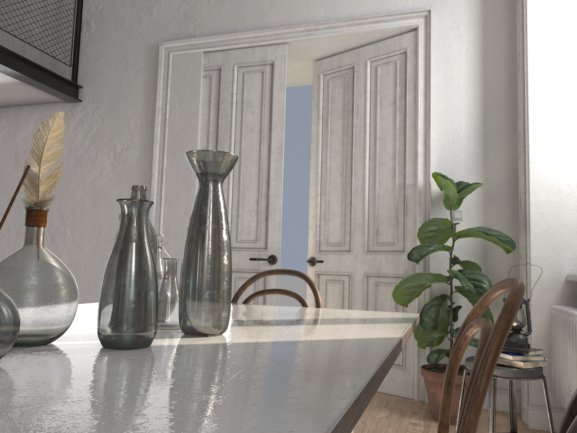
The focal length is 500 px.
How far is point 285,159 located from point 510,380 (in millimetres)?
43279

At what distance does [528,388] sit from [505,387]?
365 mm

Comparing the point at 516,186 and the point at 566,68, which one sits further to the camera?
the point at 516,186

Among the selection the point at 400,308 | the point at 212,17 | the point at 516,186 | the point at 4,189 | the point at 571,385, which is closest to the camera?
the point at 571,385

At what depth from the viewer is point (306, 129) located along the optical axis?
44.4 meters

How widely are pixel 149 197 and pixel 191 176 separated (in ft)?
1.50

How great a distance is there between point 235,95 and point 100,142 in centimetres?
139

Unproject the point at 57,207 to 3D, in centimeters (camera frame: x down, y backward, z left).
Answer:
(-12, -477, 220)

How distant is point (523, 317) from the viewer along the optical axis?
228 cm

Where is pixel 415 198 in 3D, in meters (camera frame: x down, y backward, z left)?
(-0.17, -3.77, -0.95)

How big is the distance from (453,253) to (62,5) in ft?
14.5

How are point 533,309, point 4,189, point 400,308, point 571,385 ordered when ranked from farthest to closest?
point 4,189, point 400,308, point 533,309, point 571,385

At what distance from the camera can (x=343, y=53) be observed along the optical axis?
4.34 meters

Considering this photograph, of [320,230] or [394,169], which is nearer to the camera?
[394,169]

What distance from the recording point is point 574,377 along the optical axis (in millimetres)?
2394

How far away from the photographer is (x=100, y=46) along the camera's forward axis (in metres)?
4.80

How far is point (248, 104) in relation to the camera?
4.30 metres

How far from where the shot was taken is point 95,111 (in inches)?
187

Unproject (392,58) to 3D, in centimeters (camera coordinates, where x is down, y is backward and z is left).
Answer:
(-131, -404, -84)

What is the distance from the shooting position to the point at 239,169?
4.27m

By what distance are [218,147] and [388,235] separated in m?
1.63

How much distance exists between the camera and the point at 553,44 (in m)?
3.23

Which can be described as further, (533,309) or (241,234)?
(241,234)
